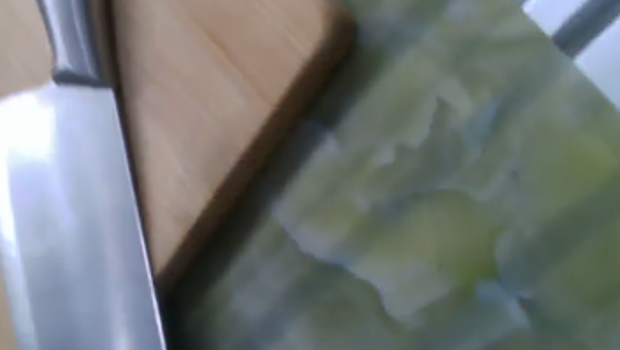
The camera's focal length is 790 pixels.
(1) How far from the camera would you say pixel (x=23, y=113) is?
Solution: Roughly 32.0 centimeters.
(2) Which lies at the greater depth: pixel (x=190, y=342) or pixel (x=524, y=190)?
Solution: Pixel (x=190, y=342).
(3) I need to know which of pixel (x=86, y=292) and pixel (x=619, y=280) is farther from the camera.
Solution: Pixel (x=86, y=292).
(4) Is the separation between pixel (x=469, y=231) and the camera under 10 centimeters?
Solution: Nope.
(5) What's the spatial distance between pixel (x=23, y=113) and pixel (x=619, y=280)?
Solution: Roughly 23.0 centimeters.
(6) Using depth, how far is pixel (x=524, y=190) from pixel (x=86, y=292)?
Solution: Roughly 17.2 centimeters.
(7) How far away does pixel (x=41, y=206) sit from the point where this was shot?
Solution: Roughly 31.9 centimeters.
